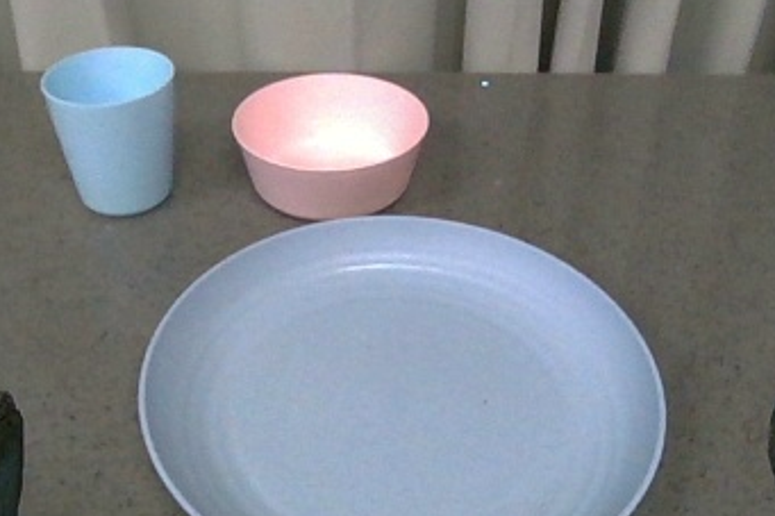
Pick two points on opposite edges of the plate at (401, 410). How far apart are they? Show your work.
Actual size ~ 21.8 cm
Edges: (139, 410), (664, 410)
Apparent size = 664 - 139 = 525 px
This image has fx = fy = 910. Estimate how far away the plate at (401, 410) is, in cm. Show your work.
Depth = focal length * actual size / apparent size = 910 * 21.8 / 525 = 37.8 cm
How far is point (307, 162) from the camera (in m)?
0.597
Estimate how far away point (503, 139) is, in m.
0.622
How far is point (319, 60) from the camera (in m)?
0.702
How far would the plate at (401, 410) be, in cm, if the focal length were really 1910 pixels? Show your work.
Depth = focal length * actual size / apparent size = 1910 * 21.8 / 525 = 79.3 cm
